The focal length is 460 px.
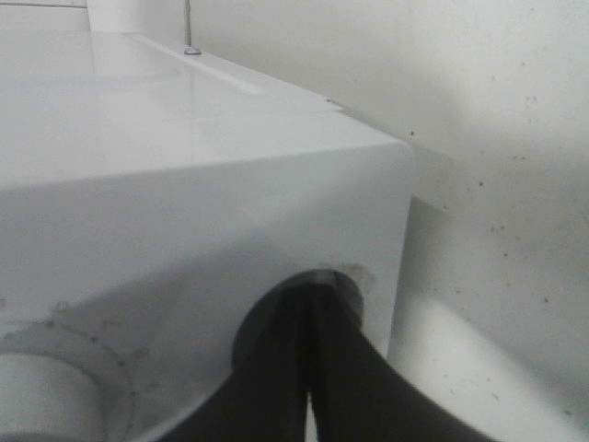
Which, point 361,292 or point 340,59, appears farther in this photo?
point 340,59

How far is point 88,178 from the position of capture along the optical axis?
74 mm

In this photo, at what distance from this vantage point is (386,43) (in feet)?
0.459

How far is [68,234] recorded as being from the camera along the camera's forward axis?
74 mm

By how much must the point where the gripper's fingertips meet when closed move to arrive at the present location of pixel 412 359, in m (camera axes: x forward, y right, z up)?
(0.020, 0.035, -0.016)

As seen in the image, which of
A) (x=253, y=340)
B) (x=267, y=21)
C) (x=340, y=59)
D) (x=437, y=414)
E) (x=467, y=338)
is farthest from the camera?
(x=267, y=21)

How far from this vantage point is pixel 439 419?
67 mm

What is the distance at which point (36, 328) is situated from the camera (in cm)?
7.6

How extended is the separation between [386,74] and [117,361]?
10.7 cm

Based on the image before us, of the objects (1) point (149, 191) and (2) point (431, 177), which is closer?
(1) point (149, 191)

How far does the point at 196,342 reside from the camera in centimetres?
9.2

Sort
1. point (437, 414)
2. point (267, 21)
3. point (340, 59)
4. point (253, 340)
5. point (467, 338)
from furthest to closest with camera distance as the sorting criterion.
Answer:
point (267, 21) > point (340, 59) > point (467, 338) > point (253, 340) > point (437, 414)

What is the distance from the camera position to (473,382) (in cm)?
12.0

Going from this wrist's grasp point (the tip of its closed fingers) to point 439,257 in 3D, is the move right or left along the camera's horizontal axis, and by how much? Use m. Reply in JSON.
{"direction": "right", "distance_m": 0.039}

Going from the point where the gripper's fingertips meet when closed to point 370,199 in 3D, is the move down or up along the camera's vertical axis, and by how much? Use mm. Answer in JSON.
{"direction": "up", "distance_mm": 32}

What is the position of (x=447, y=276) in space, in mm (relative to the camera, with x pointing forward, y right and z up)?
(125, 41, -19)

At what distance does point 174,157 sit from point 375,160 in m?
0.043

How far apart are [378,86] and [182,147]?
0.077 m

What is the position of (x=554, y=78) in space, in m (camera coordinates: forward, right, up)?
(0.095, 0.053, 0.026)

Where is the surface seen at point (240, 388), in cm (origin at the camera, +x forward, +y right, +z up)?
(7.2, -0.8, -2.9)

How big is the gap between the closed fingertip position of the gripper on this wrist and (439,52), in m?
0.081

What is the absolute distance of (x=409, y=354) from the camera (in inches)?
5.56

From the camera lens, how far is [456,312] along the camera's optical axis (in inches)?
4.84

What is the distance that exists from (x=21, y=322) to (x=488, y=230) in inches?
3.89

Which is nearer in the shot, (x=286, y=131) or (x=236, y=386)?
(x=236, y=386)

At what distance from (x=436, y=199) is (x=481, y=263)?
21 mm

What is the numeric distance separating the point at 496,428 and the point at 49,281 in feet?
0.351
